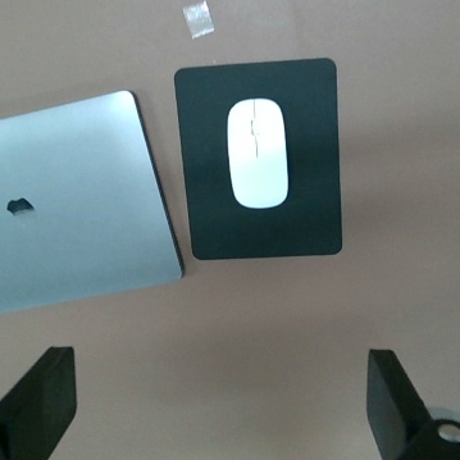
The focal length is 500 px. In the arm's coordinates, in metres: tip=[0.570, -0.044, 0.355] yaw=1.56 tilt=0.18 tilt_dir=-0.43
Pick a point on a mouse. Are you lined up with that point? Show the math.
Mouse: at (258, 154)
Going straight down, the gripper lands at: (269, 146)
Gap right in the image ≈ -0.012 m
Gap up in the image ≈ -0.008 m
Image right, in the arm's axes = (cos(yaw), sin(yaw)) = (cos(1.56), sin(1.56)) = (0.011, 1.000)
Image up, in the arm's axes = (-sin(yaw), cos(yaw)) = (-1.000, 0.011)
Move = gap right * image right + gap up * image up = -0.012 * (0.011, 1.000) + (-0.008) * (-1.000, 0.011) = (0.008, -0.012) m
Target = tip + move = (0.570, -0.044) + (0.008, -0.012) = (0.578, -0.056) m
Length of the move = sqrt(0.008^2 + (-0.012)^2) = 0.014 m
Lined up (within 0.02 m)? 0.014 < 0.02, so yes
